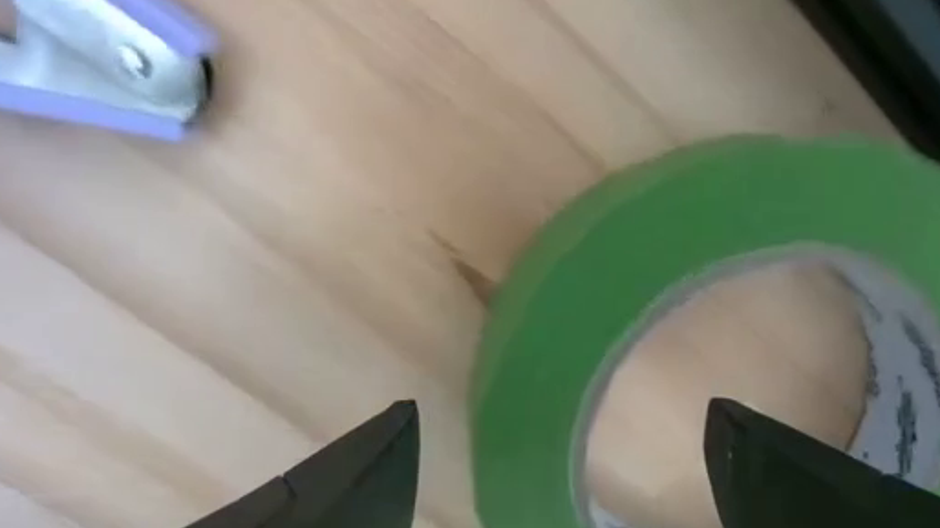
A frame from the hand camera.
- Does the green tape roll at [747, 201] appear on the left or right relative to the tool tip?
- Right
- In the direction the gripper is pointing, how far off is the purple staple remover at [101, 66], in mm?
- Around 10 mm
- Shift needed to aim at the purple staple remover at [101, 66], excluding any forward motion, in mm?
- 79 mm left and 62 mm up
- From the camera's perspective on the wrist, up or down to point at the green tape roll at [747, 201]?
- Up
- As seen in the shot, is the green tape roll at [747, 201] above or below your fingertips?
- Above
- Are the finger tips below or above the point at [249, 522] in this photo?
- Above
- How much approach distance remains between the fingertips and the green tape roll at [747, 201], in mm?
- Around 9 mm
